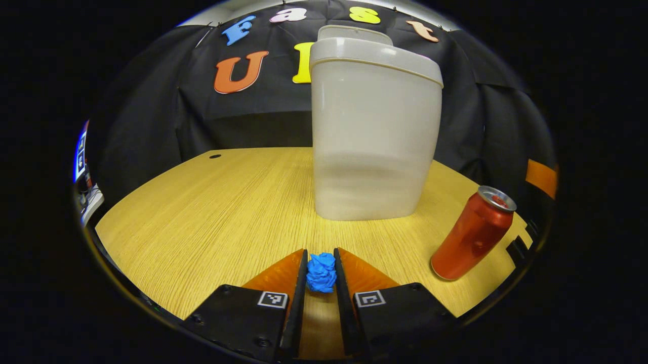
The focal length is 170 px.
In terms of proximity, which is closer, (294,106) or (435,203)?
(435,203)

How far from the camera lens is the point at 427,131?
164 mm

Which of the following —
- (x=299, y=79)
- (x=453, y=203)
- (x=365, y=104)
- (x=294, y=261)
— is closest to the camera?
(x=294, y=261)

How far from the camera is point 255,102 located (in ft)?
1.900

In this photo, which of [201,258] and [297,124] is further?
[297,124]

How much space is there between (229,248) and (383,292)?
0.579 ft

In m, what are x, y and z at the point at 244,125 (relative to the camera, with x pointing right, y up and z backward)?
(-0.352, 0.307, -0.622)

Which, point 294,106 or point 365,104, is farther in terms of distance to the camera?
point 294,106

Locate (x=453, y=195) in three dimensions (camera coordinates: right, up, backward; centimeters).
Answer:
(32.0, -2.9, -29.9)

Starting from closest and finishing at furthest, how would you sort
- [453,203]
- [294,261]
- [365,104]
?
[294,261] → [365,104] → [453,203]

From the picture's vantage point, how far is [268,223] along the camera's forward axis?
215 mm

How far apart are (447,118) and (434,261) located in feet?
2.741

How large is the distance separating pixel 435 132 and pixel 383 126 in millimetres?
82

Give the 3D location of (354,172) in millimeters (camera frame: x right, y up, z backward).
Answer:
(39, 18, -194)

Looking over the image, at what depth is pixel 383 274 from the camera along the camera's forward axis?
94 millimetres

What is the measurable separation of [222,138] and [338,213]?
28.69 inches

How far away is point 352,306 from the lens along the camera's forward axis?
0.207 ft

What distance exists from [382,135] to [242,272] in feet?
0.761

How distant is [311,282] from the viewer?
104mm

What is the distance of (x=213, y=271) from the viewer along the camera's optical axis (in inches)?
4.86

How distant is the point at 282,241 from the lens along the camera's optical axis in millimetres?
185

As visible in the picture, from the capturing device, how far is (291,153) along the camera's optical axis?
0.580 m

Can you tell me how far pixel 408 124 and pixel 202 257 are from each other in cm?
30.9
